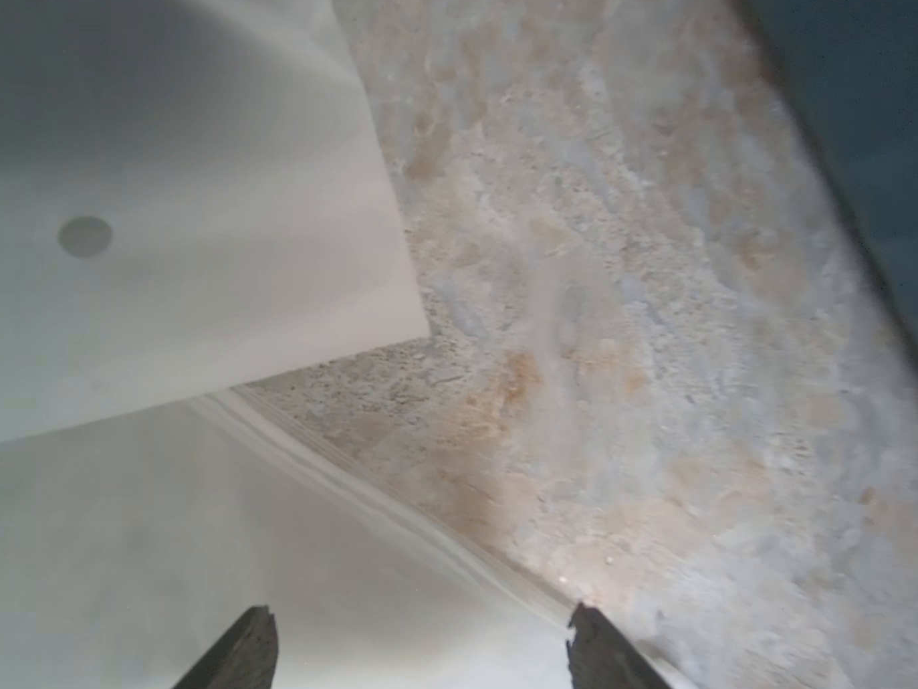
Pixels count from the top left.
Say whether the arm needs to shift left or right to align with the frosted bag near column 78, row 574. Tell me briefly. Left!
In the gripper's frame of reference, is the frosted bag near column 78, row 574 up or down from the jaws' axis, and how much? (Unit: m) Answer in a sentence. Move 0.002 meters up.
What is the depth gap between the gripper fingertips and the frosted bag near column 78, row 574, along the approach direction only? (Unit: m) Tell me briefly. Roughly 0.010 meters ahead of the tips.
